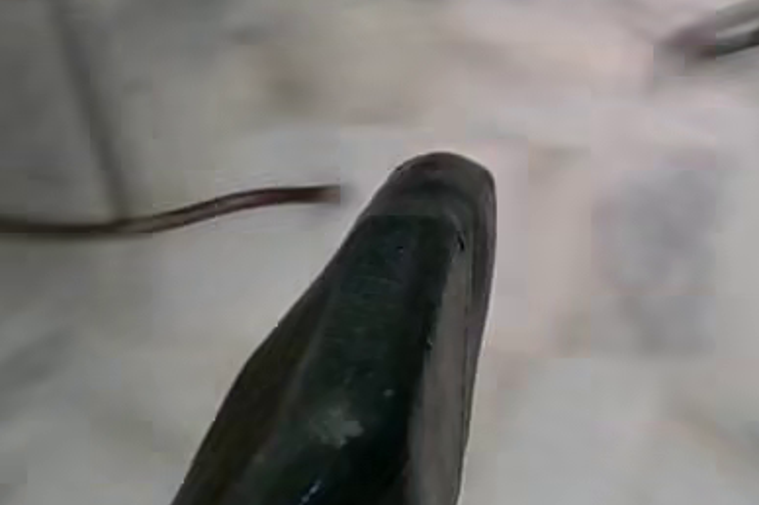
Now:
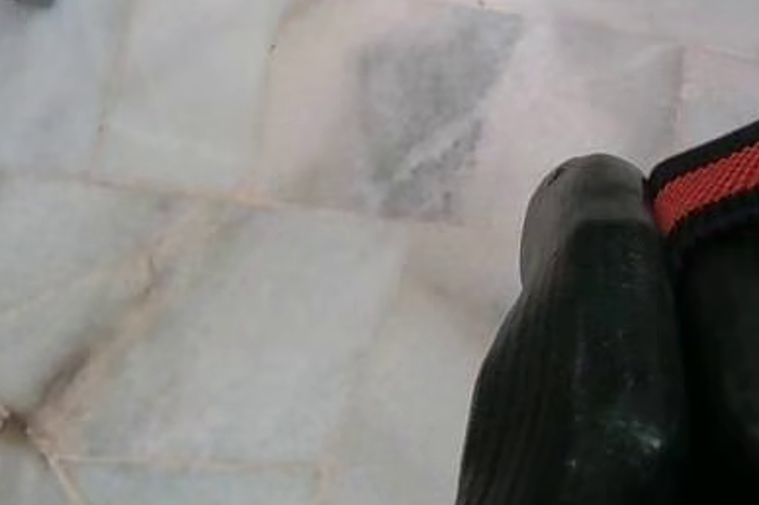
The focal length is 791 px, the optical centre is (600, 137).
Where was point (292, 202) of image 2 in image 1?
[557, 348]
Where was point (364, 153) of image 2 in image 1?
[613, 296]
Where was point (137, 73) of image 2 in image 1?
hidden
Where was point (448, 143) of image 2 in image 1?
[686, 277]
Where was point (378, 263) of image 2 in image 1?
[640, 397]
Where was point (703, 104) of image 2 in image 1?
out of view
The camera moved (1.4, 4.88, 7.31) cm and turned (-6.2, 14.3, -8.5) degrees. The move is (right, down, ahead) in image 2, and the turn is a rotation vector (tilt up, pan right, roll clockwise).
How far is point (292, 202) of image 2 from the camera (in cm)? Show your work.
In image 1: (557, 348)
Lens distortion: small
With the camera's turn undone = (557, 348) rotated by (6.2, -14.3, 8.5) degrees = (330, 243)
Disparity in y = 243 - 202 = 41 px
Pixels from centre = 243 - 137 = 106 px
Depth = (focal length · move down - pixels from centre · move ahead) / disparity = (791 · 4.88 - 106 · 7.31) / 41 = (3860.08 - 774.86) / 41 = 3085.22 / 41 = 75.2 cm
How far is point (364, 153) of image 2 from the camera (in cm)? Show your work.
In image 1: (613, 296)
Lens distortion: small
With the camera's turn undone = (613, 296) rotated by (6.2, -14.3, 8.5) degrees = (396, 197)
Disparity in y = 197 - 153 = 44 px
Pixels from centre = 197 - 137 = 60 px
Depth = (focal length · move down - pixels from centre · move ahead) / disparity = (791 · 4.88 - 60 · 7.31) / 44 = (3860.08 - 438.6) / 44 = 3421.48 / 44 = 77.8 cm
